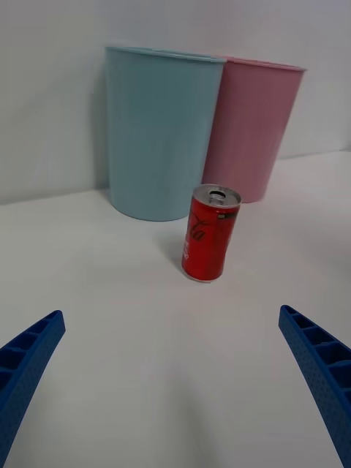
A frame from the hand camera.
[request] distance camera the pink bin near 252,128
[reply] Roughly 45.0 cm from the viewpoint.
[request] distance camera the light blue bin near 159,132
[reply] Roughly 36.8 cm from the viewpoint.
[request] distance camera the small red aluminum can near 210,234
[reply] Roughly 29.7 cm from the viewpoint.
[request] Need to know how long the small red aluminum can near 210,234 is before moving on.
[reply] Looks like 10.9 cm.
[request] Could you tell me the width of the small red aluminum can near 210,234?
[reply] Close to 4.6 cm.
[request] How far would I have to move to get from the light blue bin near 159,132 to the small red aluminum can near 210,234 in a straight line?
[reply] roughly 15.9 cm
